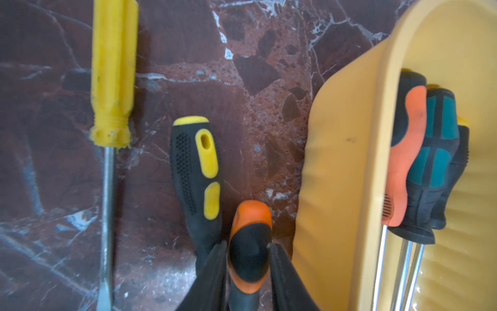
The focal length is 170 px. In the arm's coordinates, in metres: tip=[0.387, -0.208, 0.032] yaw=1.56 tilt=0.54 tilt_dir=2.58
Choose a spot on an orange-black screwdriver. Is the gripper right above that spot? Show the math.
Orange-black screwdriver: at (251, 216)
Where the gripper would land: (247, 253)
Error right in the image ≈ 0.003 m
Error up in the image ≈ 0.018 m
Image right, in the arm's axes = (cos(yaw), sin(yaw)) = (cos(1.56), sin(1.56)) = (0.011, 1.000)
Image up, in the arm's axes = (-sin(yaw), cos(yaw)) = (-1.000, 0.011)
Move = error right × image right + error up × image up = 0.003 × (0.011, 1.000) + 0.018 × (-1.000, 0.011) = (-0.018, 0.003) m
Target = tip + move = (0.387, -0.208) + (-0.018, 0.003) = (0.369, -0.205) m
Distance to move = √((-0.018)² + 0.003²) = 0.018 m
Lined up (within 0.02 m)? 0.018 < 0.02, so yes
